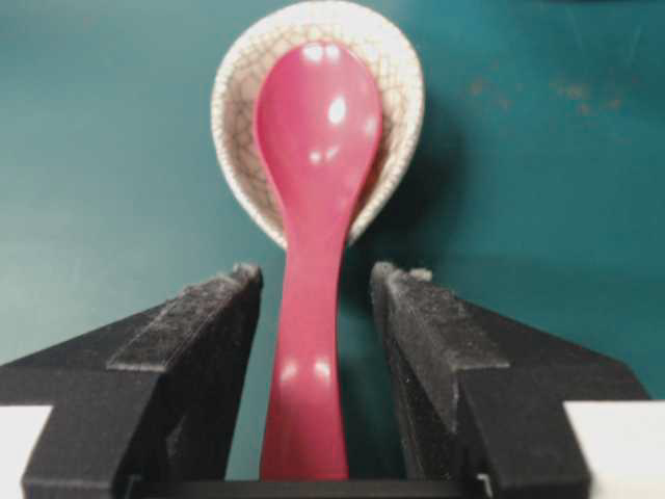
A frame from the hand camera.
(1) Roughly how far is the spoon located at (x=313, y=208) from the point at (x=579, y=424) in the actual scene in cm? Format: JSON
Solution: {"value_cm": 11.9}
(2) Where along the depth axis is the spoon located at (x=313, y=208), counting from the camera in cm? Format: JSON
Solution: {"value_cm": 19.1}
(3) If I drew a straight line from the point at (x=547, y=442) to the point at (x=393, y=116), how long would it be in cm? Format: JSON
Solution: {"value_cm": 14.1}
(4) Out of the point at (x=552, y=413) and the point at (x=107, y=231), which one is the farther away? Format: JSON
Solution: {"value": "point at (x=107, y=231)"}
(5) Is the point at (x=393, y=116) less than 10 cm out from the lens? Format: JSON
Solution: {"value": false}
